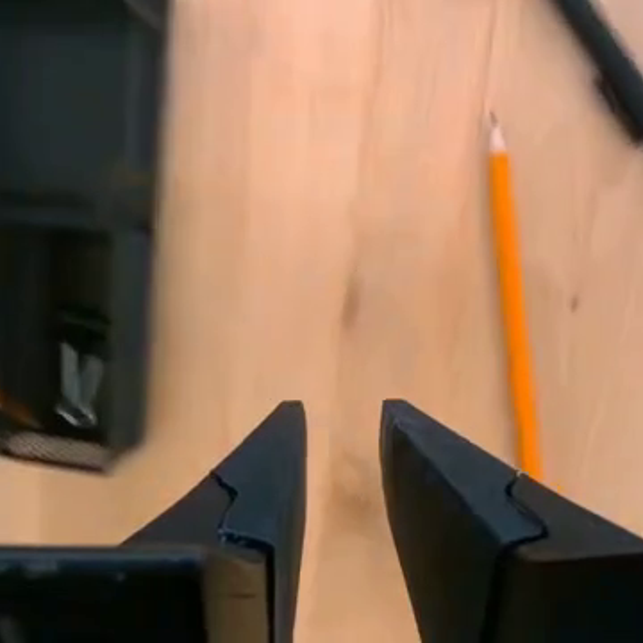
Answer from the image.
Input: How far off is the loose orange pencil at (513, 306) from the hand's fingertips? No need to be exact. Answer in a sentence.
Output: The loose orange pencil at (513, 306) is located 15 cm from the end effector's fingertips.
